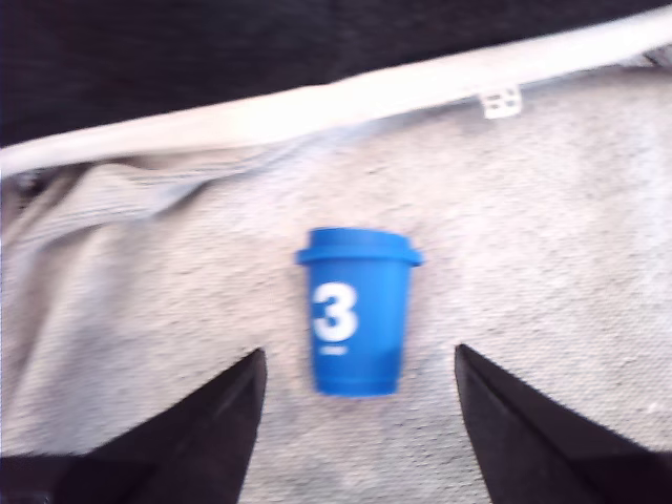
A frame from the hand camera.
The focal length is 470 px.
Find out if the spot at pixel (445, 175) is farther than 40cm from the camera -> Nope
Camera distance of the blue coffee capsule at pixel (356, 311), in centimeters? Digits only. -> 13.0
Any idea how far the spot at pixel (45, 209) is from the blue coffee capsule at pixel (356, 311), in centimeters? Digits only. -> 10.6
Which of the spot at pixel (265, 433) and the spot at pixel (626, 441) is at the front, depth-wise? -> spot at pixel (626, 441)
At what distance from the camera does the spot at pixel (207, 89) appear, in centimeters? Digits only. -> 13.5
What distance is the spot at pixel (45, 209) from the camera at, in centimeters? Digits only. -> 15.3
